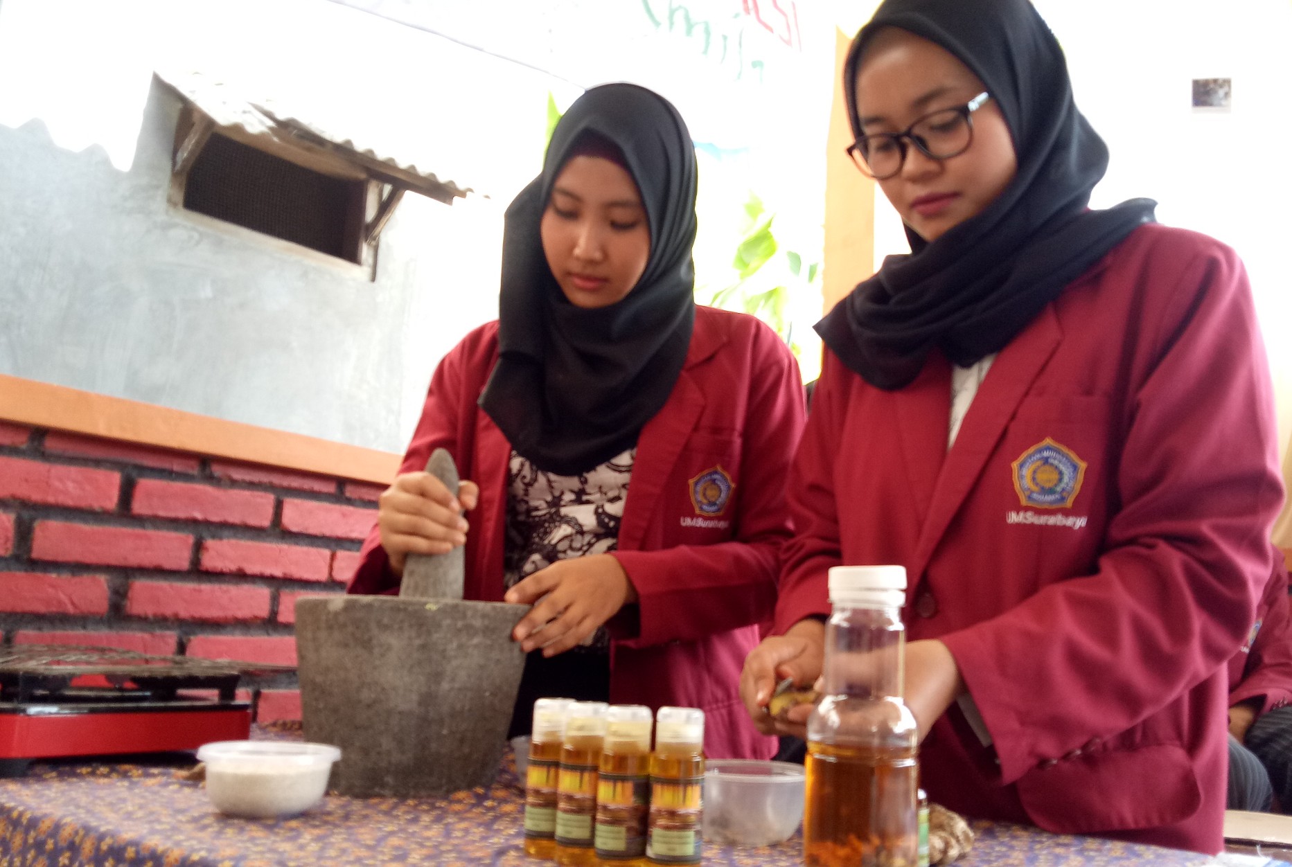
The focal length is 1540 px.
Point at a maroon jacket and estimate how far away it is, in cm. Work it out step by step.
Location: (660, 513)
Opposite edges: (463, 343), (769, 614)
Size in the image = sqrt((769 - 463)^2 + (614 - 343)^2) = 409 px
Actual size ≈ 42.9 cm
Distance = focal length * actual size / size in the image = 1540 * 42.9 / 409 = 161.5 cm
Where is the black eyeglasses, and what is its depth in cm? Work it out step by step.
Location: (920, 134)
Opposite edges: (857, 164), (990, 97)
Size in the image = sqrt((990 - 857)^2 + (164 - 97)^2) = 149 px
Actual size ≈ 13.3 cm
Distance = focal length * actual size / size in the image = 1540 * 13.3 / 149 = 137.5 cm
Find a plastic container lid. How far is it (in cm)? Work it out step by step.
Location: (867, 586)
Opposite edges: (830, 584), (905, 587)
Size in the image = sqrt((905 - 830)^2 + (587 - 584)^2) = 75 px
Actual size ≈ 4.9 cm
Distance = focal length * actual size / size in the image = 1540 * 4.9 / 75 = 100.6 cm
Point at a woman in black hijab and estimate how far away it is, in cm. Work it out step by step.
Location: (609, 435)
Opposite edges: (593, 89), (619, 699)
Size in the image = sqrt((619 - 593)^2 + (699 - 89)^2) = 611 px
Actual size ≈ 64.8 cm
Distance = focal length * actual size / size in the image = 1540 * 64.8 / 611 = 163.3 cm
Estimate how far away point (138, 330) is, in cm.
191.4
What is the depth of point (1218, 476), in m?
1.185
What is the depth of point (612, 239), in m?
1.664
